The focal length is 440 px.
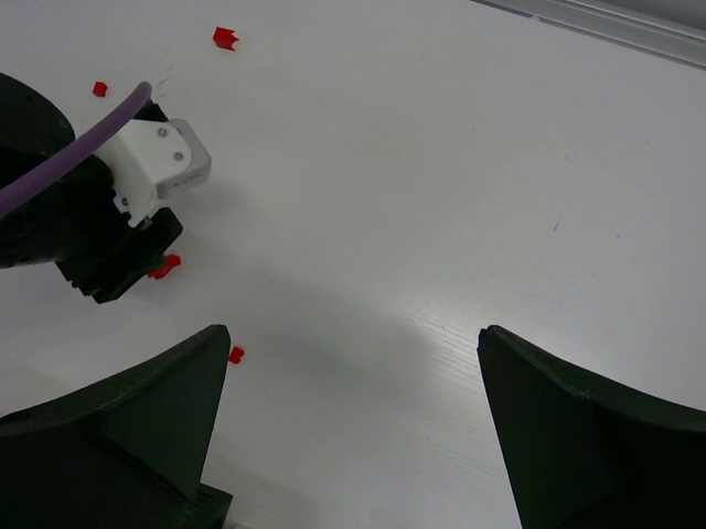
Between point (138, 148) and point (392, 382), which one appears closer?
point (138, 148)

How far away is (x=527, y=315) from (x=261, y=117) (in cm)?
35.5

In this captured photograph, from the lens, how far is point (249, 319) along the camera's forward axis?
1.484 ft

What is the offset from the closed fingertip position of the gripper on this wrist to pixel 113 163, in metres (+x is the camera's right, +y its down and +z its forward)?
(-0.163, -0.092, 0.138)

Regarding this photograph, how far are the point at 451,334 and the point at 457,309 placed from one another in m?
0.026

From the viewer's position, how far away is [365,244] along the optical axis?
17.80 inches

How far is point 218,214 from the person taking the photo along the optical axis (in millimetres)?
473

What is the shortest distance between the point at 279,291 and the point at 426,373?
0.171m

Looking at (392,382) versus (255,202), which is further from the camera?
(255,202)

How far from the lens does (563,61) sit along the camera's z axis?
1.499ft

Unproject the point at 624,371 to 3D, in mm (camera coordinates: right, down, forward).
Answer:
(251, 97, 409)

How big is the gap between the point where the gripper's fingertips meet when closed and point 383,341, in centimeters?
29.2

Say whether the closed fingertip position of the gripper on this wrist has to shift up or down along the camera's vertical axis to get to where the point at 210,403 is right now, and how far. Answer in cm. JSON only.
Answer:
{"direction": "down", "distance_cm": 1.8}

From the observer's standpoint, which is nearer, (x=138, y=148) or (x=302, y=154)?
(x=138, y=148)

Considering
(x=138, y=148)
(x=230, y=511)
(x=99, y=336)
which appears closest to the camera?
(x=138, y=148)

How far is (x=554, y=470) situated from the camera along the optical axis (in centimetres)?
9.4

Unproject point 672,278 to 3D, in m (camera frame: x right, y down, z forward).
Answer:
(0.302, 0.008, 0.417)

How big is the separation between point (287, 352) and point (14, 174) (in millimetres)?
286

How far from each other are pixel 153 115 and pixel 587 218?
397mm

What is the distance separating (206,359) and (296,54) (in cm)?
45.6

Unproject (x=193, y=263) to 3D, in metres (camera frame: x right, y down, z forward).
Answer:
(-0.181, -0.006, 0.467)

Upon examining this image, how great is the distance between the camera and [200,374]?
121 millimetres

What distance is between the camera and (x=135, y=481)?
0.086 m

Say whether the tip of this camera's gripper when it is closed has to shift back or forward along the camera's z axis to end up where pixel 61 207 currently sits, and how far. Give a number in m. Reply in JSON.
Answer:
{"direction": "forward", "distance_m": 0.124}

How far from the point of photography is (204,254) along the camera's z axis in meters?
0.468

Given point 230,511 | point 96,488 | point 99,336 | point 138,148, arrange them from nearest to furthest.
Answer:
point 96,488 → point 138,148 → point 230,511 → point 99,336

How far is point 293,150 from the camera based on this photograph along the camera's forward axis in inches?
18.73
